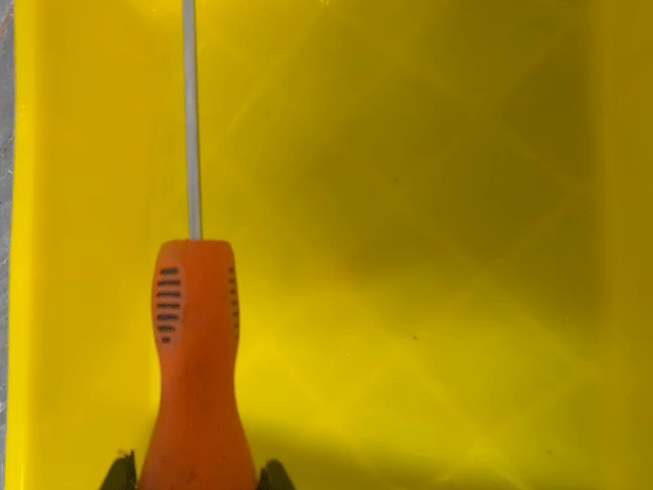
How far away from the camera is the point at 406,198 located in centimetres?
16.7

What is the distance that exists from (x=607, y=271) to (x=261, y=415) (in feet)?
0.402

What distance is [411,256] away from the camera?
166 millimetres

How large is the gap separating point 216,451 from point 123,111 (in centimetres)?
13.3

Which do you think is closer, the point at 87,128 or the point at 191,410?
the point at 191,410

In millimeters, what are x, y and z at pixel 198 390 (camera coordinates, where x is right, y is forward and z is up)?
(-24, 76, -25)

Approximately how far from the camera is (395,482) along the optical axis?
6.59 inches

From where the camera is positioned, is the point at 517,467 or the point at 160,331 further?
the point at 517,467

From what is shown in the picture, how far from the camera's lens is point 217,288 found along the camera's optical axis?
8.3 cm

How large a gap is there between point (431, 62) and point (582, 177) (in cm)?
5.7

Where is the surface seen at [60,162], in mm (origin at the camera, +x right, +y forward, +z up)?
(-89, 127, 26)

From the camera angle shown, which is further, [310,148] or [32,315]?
[310,148]

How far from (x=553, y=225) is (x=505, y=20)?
0.064 meters

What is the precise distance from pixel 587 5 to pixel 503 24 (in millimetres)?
21

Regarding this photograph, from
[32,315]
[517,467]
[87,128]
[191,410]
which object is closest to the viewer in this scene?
[191,410]

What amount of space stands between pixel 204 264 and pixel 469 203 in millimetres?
108

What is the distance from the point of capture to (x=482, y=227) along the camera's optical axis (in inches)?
6.40

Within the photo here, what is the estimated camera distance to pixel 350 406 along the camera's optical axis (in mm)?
170

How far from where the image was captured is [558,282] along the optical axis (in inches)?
6.25

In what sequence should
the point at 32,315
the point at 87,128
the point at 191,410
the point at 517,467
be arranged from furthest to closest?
the point at 517,467 > the point at 87,128 > the point at 32,315 > the point at 191,410

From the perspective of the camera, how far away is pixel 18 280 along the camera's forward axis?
0.117 metres

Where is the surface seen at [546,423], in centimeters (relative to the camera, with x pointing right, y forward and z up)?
(6.4, 15.9, -5.1)

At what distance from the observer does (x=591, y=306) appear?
15.7cm
